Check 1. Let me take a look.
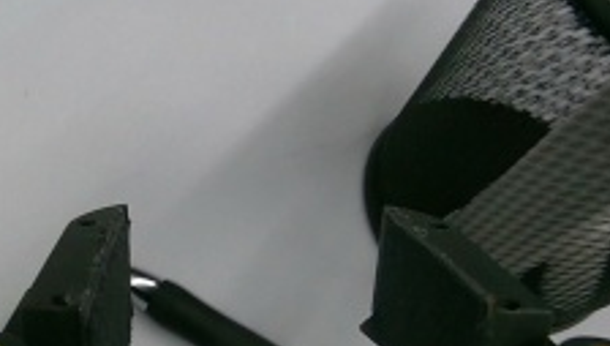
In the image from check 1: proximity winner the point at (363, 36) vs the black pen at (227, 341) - The black pen at (227, 341)
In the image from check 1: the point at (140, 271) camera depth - 159 mm
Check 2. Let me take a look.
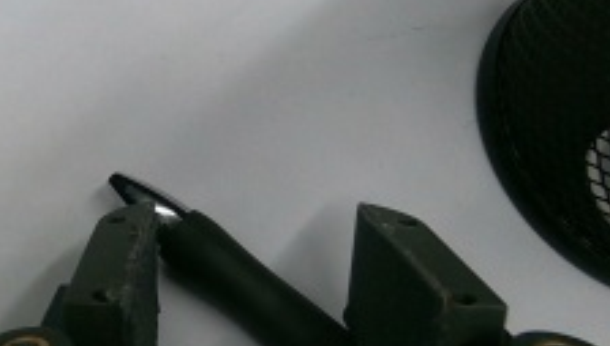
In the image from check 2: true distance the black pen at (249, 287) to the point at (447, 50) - 77 mm
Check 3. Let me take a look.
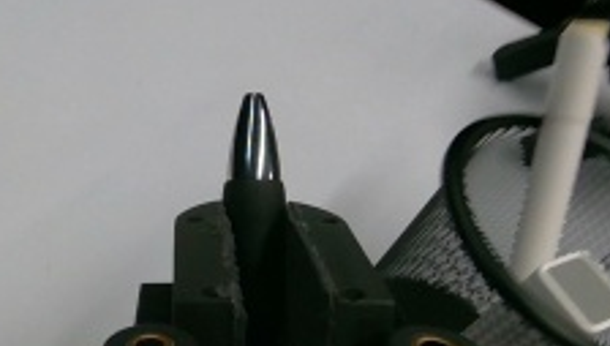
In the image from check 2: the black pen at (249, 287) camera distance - 103 mm
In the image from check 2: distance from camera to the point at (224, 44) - 132 mm
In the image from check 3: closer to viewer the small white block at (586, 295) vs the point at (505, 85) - The small white block at (586, 295)
